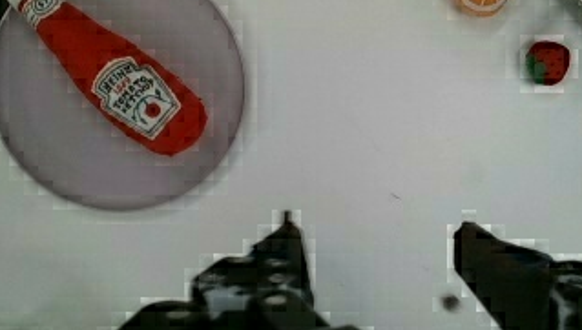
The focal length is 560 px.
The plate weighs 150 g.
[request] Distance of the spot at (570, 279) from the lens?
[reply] Approximately 12.7 cm.
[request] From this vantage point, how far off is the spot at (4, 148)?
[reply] Approximately 47.4 cm.
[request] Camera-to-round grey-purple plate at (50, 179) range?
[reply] Approximately 47.6 cm.
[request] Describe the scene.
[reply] A round grey-purple plate holding a red Heinz tomato ketchup bottle sits at the top left of a white surface. A small red and green item and part of an orange item are near the top right. Dark gripper fingers reach in from the bottom edge.
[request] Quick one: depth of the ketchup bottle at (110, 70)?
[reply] Approximately 44.7 cm.
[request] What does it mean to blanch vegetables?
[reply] Boil briefly, then cool in ice water.
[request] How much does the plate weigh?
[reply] The plate weighs 150 g.
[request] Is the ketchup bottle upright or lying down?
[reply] The ketchup bottle is lying down.
